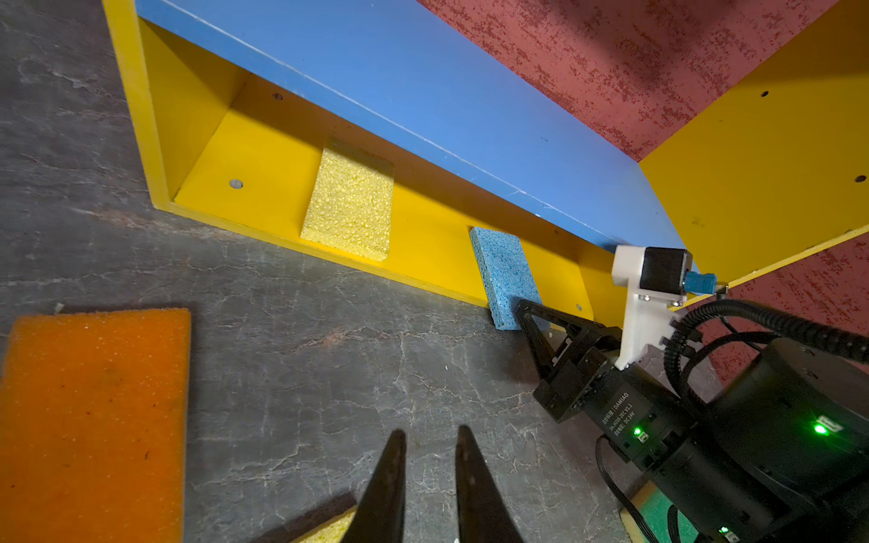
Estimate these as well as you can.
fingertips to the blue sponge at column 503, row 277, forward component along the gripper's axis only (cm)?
24.9 cm
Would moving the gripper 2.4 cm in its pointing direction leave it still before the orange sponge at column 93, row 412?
Yes
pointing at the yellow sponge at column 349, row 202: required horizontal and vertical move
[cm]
7.7 cm to the left, 1.1 cm up
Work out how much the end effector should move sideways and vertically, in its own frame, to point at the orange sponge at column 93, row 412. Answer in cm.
16.6 cm to the left, 3.8 cm down
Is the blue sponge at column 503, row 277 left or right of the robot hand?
Right
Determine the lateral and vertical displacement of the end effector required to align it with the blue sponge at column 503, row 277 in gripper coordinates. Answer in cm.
8.3 cm to the right, 7.9 cm down
